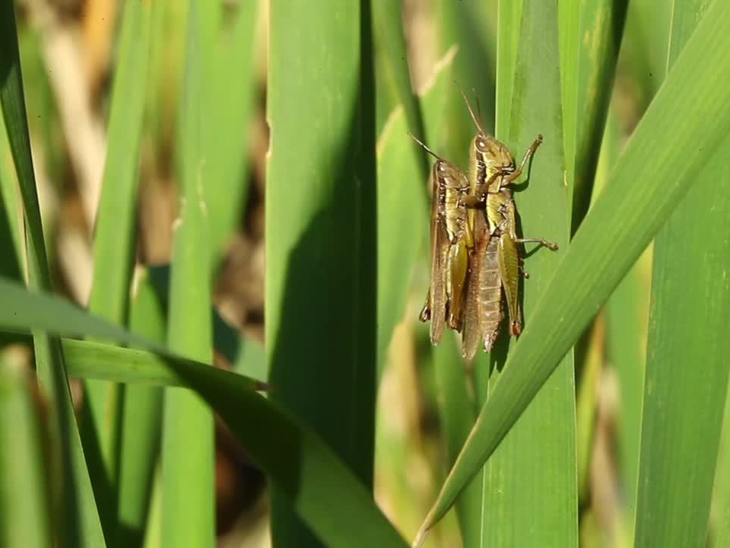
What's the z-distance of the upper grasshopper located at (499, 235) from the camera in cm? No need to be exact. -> 17 centimeters
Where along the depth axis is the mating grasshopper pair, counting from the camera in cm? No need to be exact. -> 17 centimeters
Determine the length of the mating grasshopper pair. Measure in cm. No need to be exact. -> 3 centimeters
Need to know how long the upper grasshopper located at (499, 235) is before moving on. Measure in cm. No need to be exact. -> 3 centimeters
